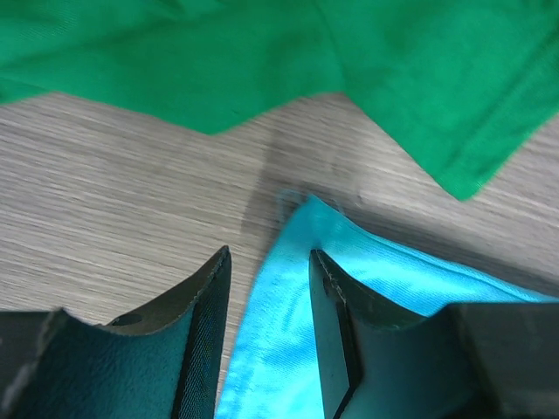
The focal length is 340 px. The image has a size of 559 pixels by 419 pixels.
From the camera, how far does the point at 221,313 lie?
11.5 cm

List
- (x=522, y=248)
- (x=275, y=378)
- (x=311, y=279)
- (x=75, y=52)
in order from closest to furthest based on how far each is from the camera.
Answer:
(x=75, y=52)
(x=311, y=279)
(x=522, y=248)
(x=275, y=378)

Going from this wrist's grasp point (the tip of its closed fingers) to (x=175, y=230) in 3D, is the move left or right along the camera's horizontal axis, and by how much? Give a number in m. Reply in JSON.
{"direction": "left", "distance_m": 0.047}

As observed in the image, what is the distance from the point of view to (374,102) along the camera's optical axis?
0.132 metres

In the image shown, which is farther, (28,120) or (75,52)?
(28,120)

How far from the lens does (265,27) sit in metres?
0.104

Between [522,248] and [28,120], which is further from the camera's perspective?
[522,248]

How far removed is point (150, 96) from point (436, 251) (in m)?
0.143

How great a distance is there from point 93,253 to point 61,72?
89mm

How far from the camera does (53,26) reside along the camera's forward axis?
0.100 metres

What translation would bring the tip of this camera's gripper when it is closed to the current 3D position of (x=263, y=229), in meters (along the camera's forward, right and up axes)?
(0.013, -0.005, 0.010)

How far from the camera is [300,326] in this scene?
0.180 meters

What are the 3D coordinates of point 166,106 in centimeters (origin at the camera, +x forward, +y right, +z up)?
(12.5, -4.2, 3.8)

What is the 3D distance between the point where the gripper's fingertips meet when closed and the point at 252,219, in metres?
0.020

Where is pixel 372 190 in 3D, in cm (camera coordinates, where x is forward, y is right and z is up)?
(15.2, 4.1, 0.9)

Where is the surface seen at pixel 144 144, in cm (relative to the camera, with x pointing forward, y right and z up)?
(14.6, -5.8, 2.9)

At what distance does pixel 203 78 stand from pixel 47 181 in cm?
9.2

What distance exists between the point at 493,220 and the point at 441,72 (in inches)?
2.92

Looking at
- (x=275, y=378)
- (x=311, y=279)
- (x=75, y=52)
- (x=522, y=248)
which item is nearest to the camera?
(x=75, y=52)

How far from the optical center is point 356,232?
15.7 centimetres

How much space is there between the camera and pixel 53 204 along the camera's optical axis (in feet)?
0.521

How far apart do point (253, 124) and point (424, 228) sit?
9.1cm

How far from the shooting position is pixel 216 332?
0.105 m

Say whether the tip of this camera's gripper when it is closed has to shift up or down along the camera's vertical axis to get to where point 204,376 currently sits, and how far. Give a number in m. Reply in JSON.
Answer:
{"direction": "down", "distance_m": 0.024}

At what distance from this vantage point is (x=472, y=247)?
0.164m

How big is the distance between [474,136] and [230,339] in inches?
6.20
